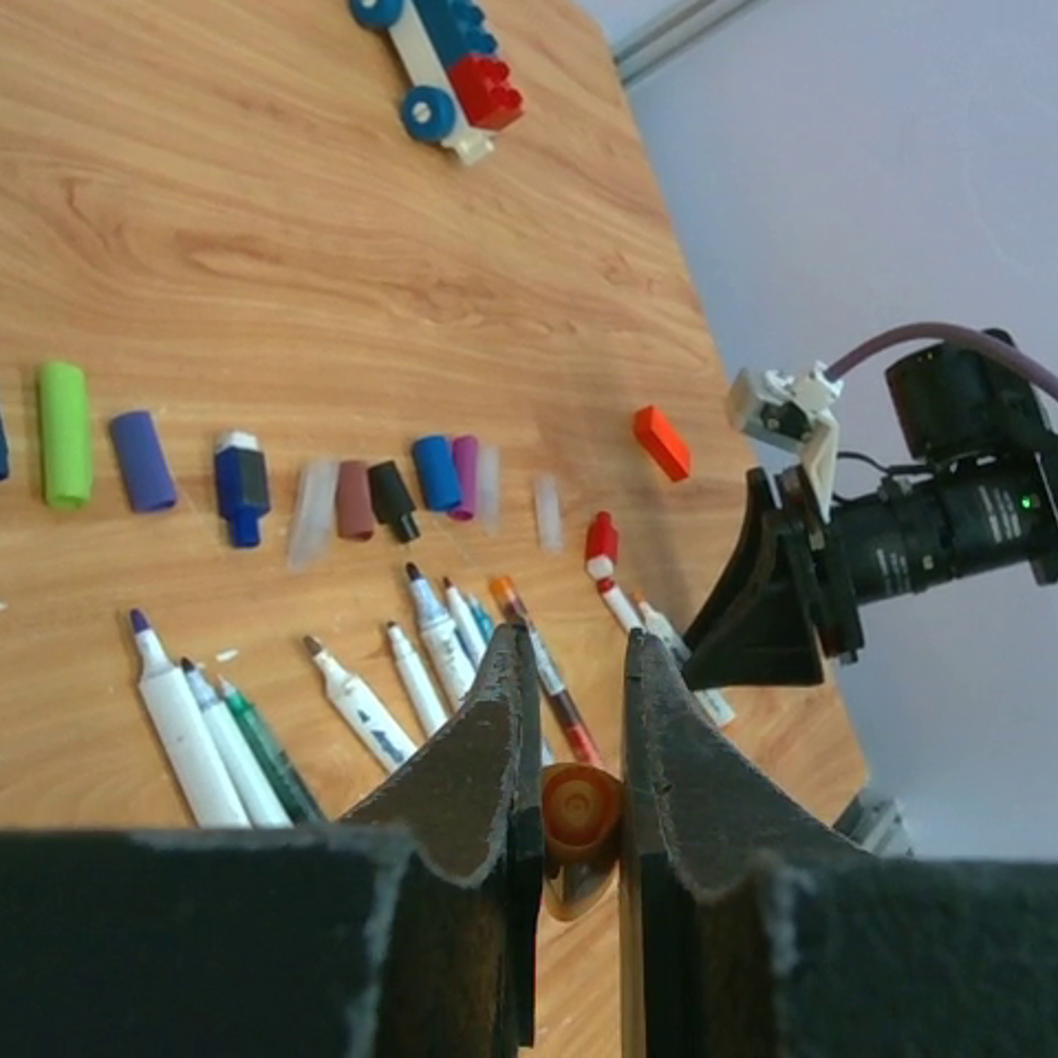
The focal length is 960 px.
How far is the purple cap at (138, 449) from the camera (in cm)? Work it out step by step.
True size ≈ 3.1 cm
Endpoints: (127, 412), (156, 509)
Apparent size = √((156 - 127)² + (509 - 412)²) = 101 px
Distance from the camera = focal length · true size / apparent size = 960 · 3.1 / 101 = 29.5 cm
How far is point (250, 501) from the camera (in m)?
0.32
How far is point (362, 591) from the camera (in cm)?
36.3
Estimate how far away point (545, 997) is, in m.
0.06
